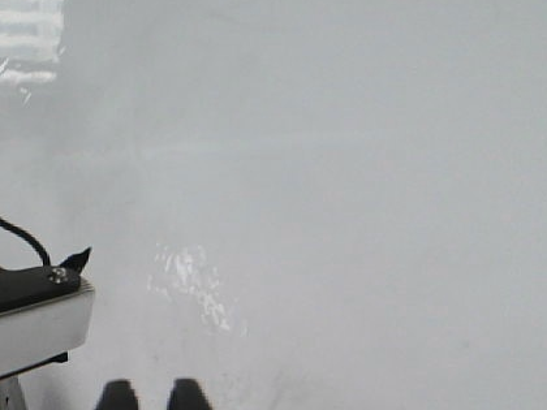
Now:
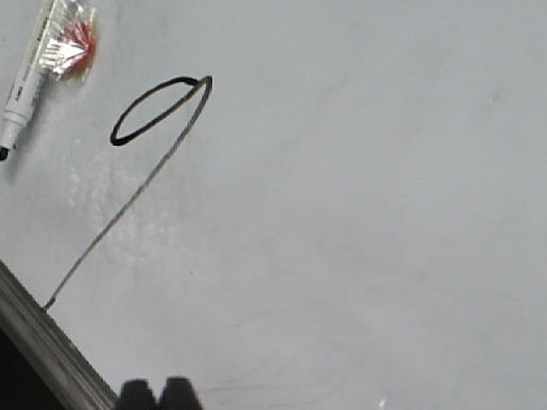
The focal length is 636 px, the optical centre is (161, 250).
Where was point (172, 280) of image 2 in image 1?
out of view
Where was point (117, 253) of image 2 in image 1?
out of view
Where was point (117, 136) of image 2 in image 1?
out of view
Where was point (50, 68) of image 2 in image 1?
out of view
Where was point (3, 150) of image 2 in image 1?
out of view
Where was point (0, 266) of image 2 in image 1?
out of view
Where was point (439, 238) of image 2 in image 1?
out of view
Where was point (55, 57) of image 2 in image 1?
out of view
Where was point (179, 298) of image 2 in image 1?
out of view
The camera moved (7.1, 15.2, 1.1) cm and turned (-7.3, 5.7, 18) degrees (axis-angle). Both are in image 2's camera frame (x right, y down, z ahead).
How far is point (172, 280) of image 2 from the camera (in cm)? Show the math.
In image 1: out of view, so can't triangulate
Estimated depth ~ 30.8 cm
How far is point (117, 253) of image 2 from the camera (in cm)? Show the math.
In image 1: out of view, so can't triangulate
Estimated depth ~ 32.6 cm
